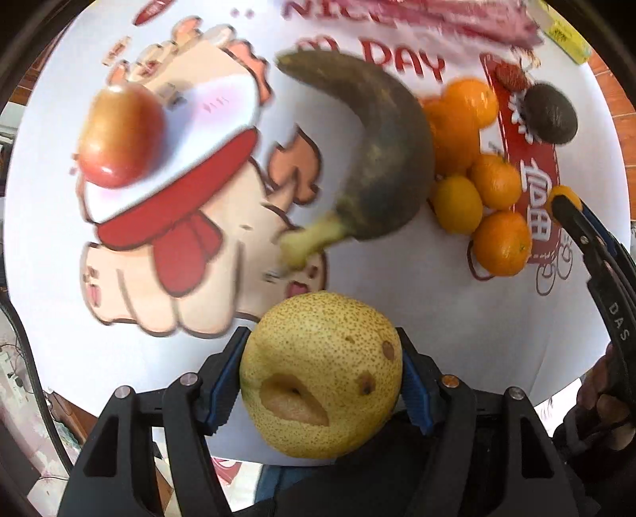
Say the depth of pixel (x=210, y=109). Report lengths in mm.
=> 125 millimeters.
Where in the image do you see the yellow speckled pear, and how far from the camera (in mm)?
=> (x=322, y=374), 71 millimeters
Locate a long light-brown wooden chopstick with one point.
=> I don't see a long light-brown wooden chopstick.
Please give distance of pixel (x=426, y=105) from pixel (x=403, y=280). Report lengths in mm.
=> 109 millimeters.
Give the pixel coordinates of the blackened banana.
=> (x=381, y=151)
